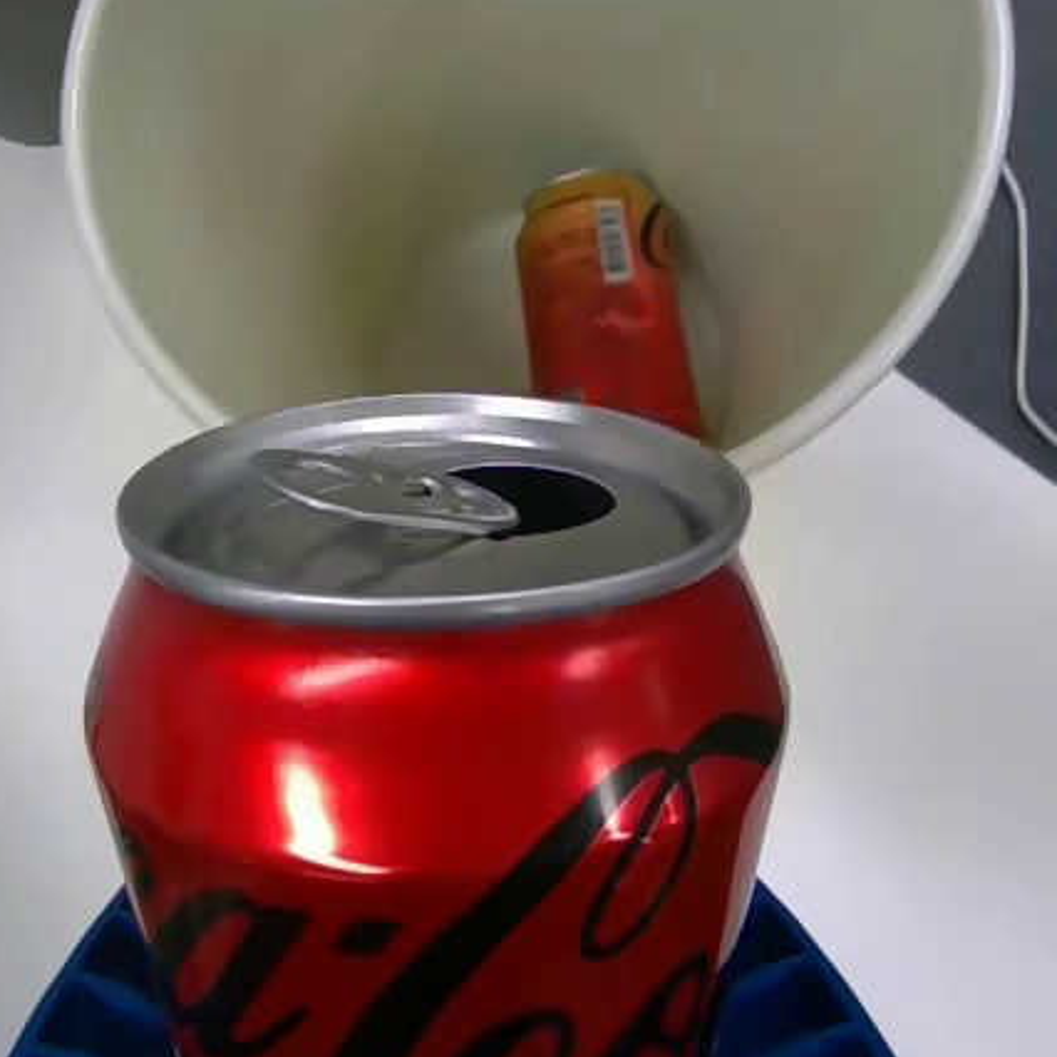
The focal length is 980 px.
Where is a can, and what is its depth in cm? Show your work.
Pixel: (596, 269)
Edges: (525, 313), (675, 299)
Apparent size = sqrt((675 - 525)^2 + (313 - 299)^2) = 151 px
Physical size: about 5.8 cm
Depth = focal length * physical size / apparent size = 980 * 5.8 / 151 = 37.6 cm
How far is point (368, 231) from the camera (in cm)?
38.8
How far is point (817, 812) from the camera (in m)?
0.40
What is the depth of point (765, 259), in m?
0.36
